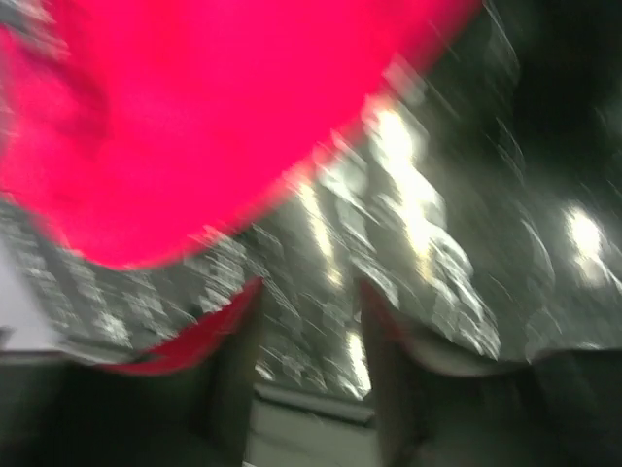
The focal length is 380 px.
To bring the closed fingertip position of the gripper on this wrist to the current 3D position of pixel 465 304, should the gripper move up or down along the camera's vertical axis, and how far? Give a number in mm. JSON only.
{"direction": "down", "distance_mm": 21}

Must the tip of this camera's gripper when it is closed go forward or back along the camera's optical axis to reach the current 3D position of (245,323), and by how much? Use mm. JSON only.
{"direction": "back", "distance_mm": 50}

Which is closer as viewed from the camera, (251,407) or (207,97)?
(251,407)

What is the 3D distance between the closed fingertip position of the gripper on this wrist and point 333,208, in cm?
11.3

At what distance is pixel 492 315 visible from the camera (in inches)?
8.92

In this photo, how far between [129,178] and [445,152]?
0.242 metres

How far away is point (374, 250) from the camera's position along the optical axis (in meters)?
0.251

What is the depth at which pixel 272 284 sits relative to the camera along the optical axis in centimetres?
31.9

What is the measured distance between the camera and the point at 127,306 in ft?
1.589

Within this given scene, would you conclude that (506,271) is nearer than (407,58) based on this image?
No

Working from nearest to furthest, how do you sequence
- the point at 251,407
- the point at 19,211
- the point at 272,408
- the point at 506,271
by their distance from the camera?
the point at 251,407 → the point at 506,271 → the point at 272,408 → the point at 19,211

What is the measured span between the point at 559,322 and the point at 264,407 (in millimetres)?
308

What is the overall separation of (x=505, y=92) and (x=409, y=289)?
128mm

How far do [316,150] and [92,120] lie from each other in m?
0.207

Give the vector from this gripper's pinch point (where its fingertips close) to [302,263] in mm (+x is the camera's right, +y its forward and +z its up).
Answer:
(-7, 141, 0)

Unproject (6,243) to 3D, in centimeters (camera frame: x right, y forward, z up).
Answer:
(-51.7, 63.0, -1.0)

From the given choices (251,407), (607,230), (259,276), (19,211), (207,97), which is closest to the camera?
(251,407)

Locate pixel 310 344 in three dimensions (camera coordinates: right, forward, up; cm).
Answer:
(-0.4, 32.6, -9.2)

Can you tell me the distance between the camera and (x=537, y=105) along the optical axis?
17.1 centimetres

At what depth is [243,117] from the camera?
0.250 metres

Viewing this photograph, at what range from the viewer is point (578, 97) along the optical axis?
6.41 inches

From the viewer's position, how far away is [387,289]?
0.850ft

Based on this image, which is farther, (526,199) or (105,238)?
(105,238)

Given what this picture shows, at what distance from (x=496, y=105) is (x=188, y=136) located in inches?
8.03

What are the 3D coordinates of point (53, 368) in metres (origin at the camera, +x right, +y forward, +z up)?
(-0.023, 0.034, -0.012)

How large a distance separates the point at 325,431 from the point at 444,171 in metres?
0.282

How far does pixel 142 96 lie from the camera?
286 mm
